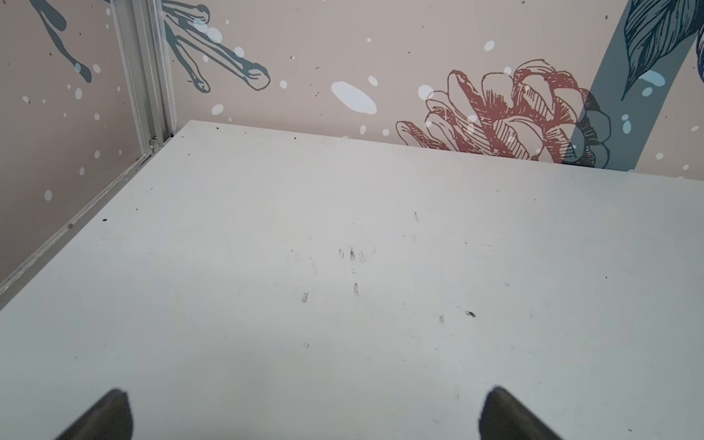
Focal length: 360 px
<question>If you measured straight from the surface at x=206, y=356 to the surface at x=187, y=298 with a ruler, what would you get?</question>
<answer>2.0 inches</answer>
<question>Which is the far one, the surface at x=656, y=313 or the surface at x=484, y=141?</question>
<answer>the surface at x=484, y=141</answer>
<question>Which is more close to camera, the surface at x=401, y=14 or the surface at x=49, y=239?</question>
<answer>the surface at x=49, y=239</answer>
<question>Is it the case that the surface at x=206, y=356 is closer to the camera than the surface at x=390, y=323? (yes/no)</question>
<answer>yes</answer>
